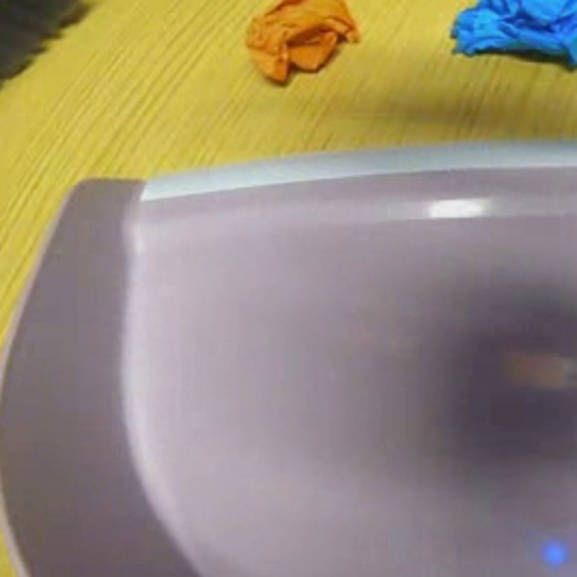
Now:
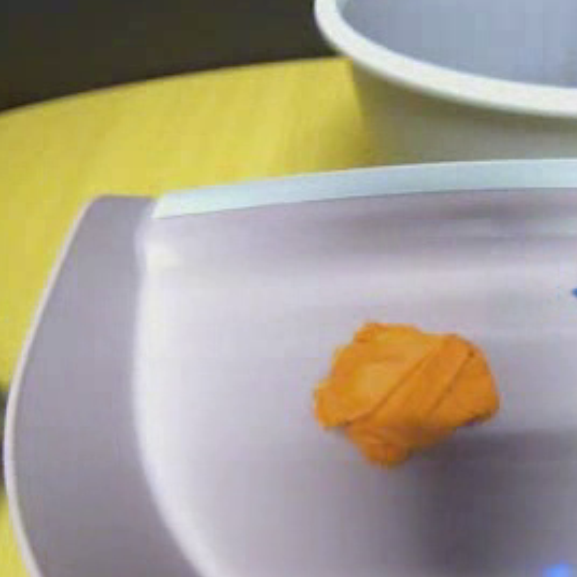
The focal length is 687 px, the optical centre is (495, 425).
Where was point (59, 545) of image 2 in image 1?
moved
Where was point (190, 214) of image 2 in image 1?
moved
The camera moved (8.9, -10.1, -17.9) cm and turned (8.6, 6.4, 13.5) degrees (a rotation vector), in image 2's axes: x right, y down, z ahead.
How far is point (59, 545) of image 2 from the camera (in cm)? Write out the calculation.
Match in image 1: it moved, so can't triangulate
Estimated depth ≈ 12.1 cm
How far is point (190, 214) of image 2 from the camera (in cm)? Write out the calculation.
Match in image 1: it moved, so can't triangulate
Estimated depth ≈ 16.8 cm
